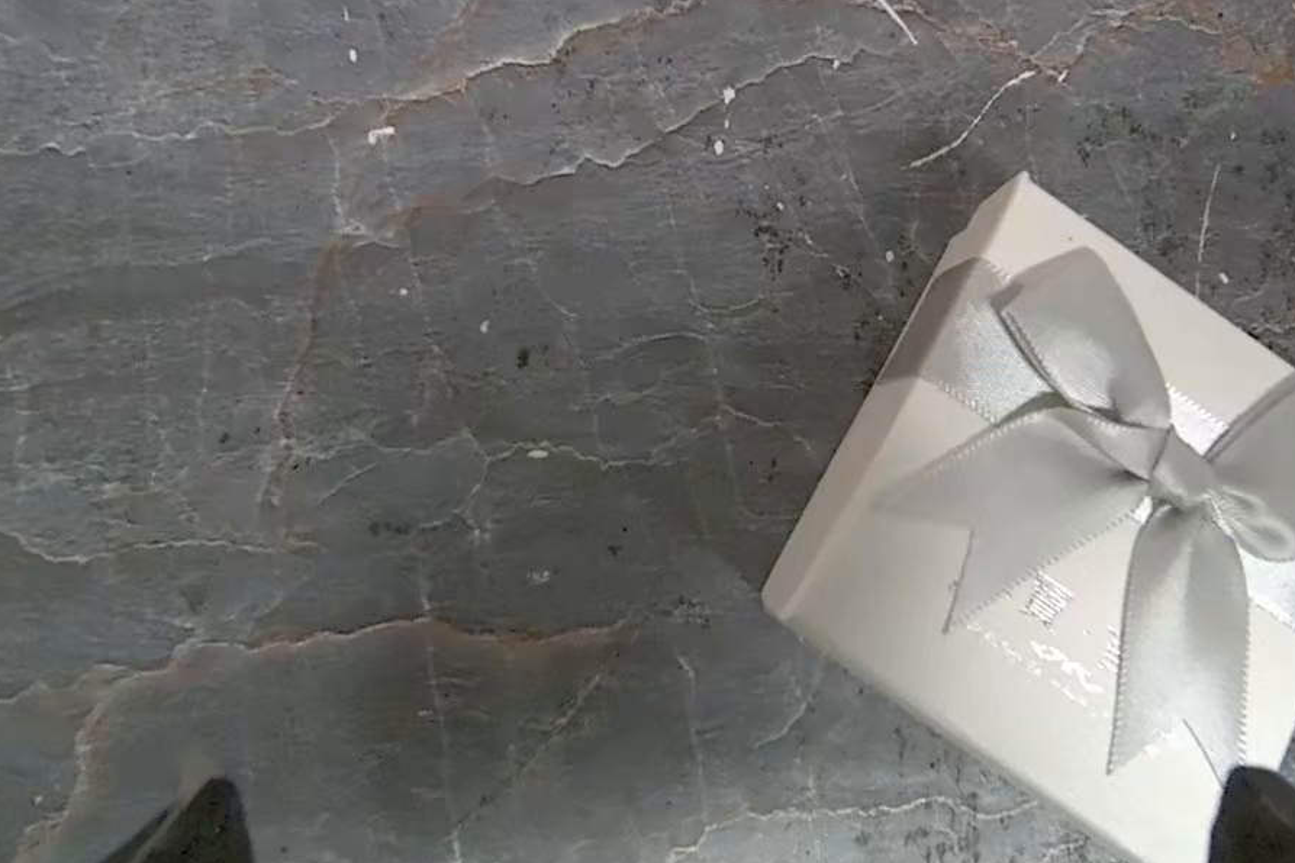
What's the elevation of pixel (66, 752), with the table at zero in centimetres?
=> 0 centimeters.
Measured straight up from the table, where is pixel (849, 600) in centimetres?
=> 3 centimeters.
